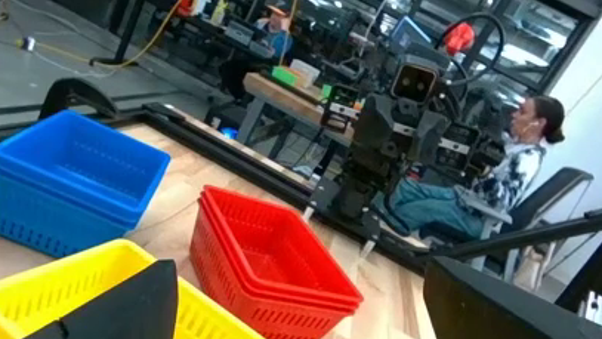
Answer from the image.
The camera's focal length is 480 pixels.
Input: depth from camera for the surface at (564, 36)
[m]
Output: Approximately 4.682 metres
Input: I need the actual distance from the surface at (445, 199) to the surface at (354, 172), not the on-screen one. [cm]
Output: Approximately 209.1 centimetres
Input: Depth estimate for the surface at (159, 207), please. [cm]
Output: Approximately 53.1 centimetres
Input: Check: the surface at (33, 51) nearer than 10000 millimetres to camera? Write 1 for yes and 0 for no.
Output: 1
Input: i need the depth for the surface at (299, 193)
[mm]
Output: Approximately 802 millimetres
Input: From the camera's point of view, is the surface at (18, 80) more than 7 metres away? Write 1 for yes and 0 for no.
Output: 0
